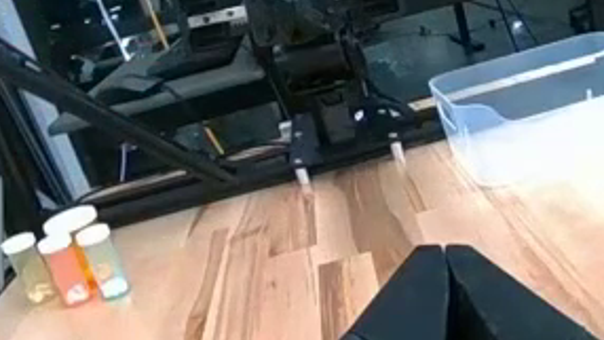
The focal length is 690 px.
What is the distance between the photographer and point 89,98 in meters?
0.74

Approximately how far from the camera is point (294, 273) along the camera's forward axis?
0.55m

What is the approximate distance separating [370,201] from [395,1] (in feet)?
0.61

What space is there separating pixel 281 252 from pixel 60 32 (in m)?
3.54

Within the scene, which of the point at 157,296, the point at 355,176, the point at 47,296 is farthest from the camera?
the point at 355,176

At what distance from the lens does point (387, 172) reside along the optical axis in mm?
701

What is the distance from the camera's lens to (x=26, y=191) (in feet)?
2.52

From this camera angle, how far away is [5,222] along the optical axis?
2.523 ft

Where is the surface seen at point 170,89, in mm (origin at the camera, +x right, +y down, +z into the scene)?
(-210, -132, 1145)

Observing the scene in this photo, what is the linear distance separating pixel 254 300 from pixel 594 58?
444 millimetres

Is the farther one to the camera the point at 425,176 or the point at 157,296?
the point at 425,176

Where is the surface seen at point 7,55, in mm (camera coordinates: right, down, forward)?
(-293, -116, 722)

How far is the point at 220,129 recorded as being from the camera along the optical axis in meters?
1.16

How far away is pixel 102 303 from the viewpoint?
60.9 centimetres

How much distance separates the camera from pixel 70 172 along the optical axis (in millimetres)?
902

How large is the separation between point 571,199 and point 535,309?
490 millimetres

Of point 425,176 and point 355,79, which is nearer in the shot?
point 425,176

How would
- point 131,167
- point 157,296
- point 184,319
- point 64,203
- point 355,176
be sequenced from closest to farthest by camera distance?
1. point 184,319
2. point 157,296
3. point 355,176
4. point 64,203
5. point 131,167

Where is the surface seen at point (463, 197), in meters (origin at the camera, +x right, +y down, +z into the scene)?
(0.143, 0.024, 0.589)

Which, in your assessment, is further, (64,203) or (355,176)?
(64,203)

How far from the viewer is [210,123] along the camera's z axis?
1.15 metres

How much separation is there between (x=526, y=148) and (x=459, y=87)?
6.21 inches

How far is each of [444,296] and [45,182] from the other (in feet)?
2.55
